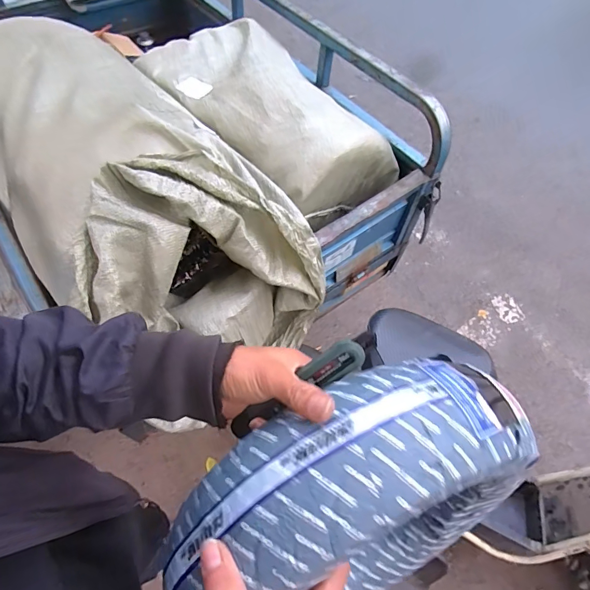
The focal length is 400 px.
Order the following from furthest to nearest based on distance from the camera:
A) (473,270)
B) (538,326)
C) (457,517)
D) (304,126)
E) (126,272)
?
(473,270), (538,326), (304,126), (126,272), (457,517)

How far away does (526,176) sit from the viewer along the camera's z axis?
2.207 m

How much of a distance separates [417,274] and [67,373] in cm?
161.2

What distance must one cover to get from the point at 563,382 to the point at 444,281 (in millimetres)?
595

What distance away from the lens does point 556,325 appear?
64.33 inches

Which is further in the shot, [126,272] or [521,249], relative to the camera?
[521,249]

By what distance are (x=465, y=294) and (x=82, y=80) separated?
154.7 cm

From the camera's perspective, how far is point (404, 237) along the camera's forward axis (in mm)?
1167

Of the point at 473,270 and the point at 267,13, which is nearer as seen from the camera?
the point at 473,270

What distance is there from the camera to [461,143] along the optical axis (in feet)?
7.452

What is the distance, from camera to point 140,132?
70.7 centimetres

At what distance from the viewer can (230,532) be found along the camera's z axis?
284 mm

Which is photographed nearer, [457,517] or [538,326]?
[457,517]

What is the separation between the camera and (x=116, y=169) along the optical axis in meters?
0.596

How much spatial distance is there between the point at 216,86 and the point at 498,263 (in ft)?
4.723

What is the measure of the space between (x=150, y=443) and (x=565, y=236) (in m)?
2.055

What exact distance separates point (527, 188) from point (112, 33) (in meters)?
2.072

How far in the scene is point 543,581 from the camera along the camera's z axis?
3.896ft

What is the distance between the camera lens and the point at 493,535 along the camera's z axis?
3.428ft

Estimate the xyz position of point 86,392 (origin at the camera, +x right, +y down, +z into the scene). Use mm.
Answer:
(-163, 76, 308)

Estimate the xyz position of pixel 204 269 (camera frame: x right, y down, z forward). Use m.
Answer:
(-0.230, -0.065, 1.006)

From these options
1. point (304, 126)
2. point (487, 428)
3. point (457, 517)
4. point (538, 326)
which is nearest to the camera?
point (487, 428)

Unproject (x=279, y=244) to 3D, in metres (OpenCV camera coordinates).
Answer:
(-0.028, -0.094, 0.737)
